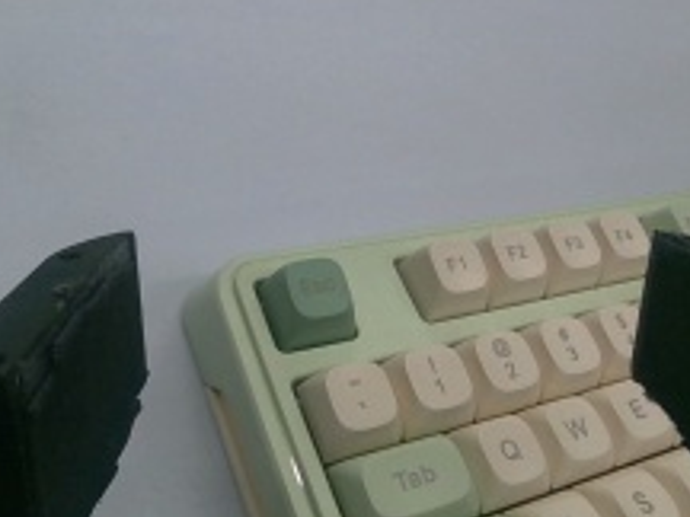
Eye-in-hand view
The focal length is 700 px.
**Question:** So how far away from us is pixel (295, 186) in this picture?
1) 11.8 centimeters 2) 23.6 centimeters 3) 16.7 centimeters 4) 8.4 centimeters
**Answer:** 2) 23.6 centimeters

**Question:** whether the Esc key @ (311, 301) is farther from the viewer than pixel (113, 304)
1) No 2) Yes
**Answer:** 2) Yes

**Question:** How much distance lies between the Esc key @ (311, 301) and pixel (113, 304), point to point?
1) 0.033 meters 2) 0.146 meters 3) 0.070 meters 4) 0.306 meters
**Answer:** 3) 0.070 meters

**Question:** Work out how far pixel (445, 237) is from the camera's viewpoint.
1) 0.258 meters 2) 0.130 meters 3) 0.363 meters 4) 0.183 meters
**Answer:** 4) 0.183 meters

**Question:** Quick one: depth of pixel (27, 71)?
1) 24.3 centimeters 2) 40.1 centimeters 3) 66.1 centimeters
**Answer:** 1) 24.3 centimeters

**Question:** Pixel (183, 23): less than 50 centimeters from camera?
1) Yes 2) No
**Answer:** 1) Yes

